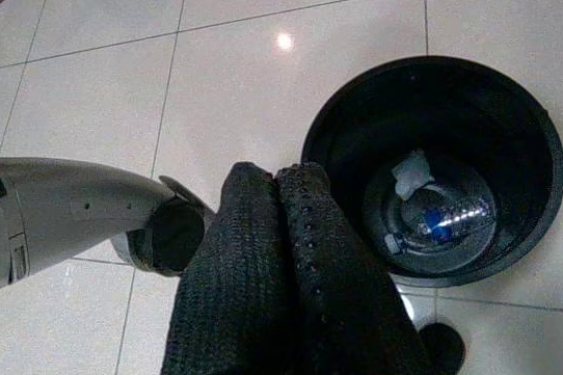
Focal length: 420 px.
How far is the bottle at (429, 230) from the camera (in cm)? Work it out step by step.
Real size ≈ 15.3 cm
Edge pixels: (386, 243), (492, 212)
Size in the image = √((492 − 386)² + (243 − 212)²) = 110 px
Distance = focal length × real size / size in the image = 420 × 15.3 / 110 = 58.4 cm
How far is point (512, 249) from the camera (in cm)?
38.4
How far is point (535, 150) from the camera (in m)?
0.433
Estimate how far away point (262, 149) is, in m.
0.813
